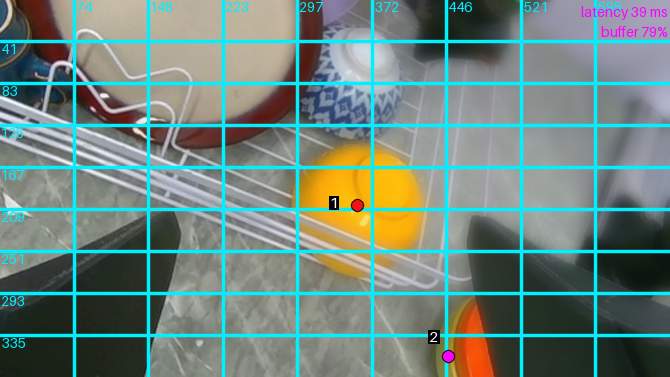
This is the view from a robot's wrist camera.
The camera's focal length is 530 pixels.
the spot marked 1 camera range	15.1 inches.
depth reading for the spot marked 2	15.3 inches.
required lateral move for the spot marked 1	Right.
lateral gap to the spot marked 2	3.3 inches to the right.
